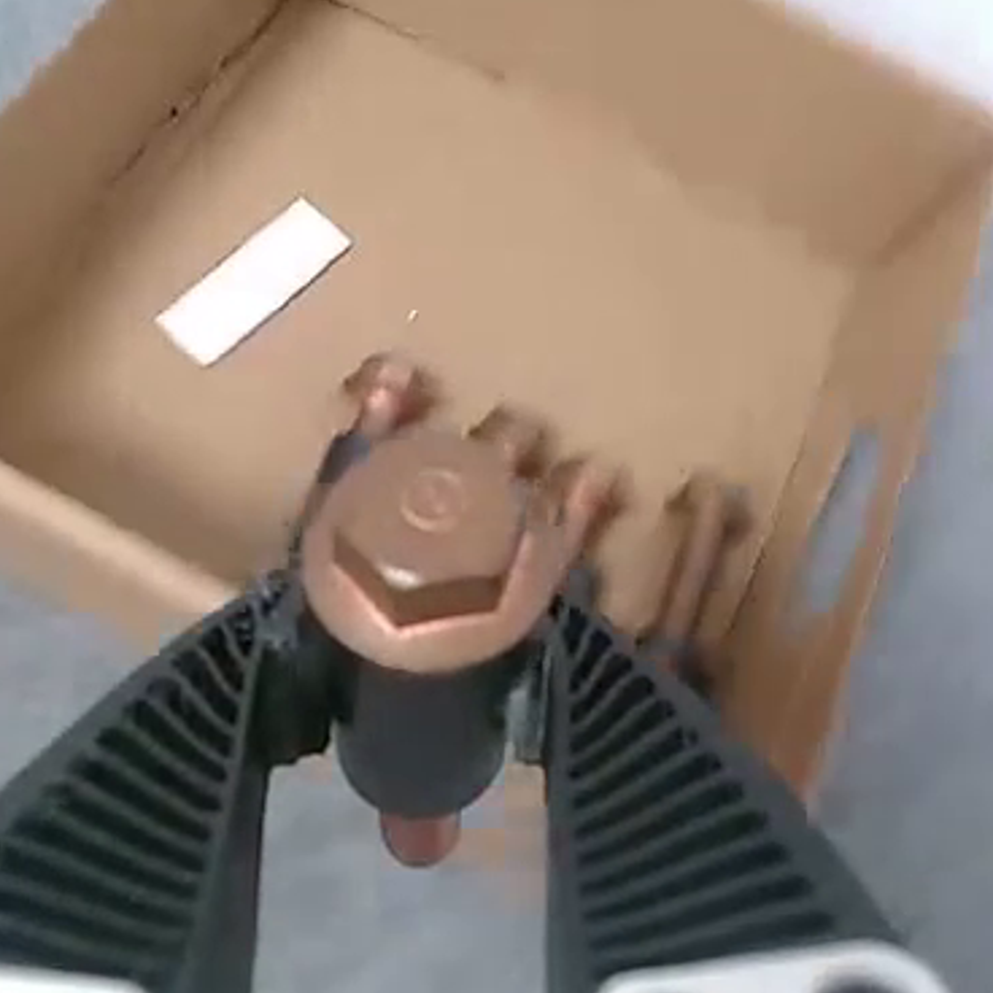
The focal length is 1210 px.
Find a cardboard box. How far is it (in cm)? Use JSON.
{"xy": [651, 209], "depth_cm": 34.5}
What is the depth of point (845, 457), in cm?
29.8
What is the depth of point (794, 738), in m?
0.236
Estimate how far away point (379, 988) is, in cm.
25.1
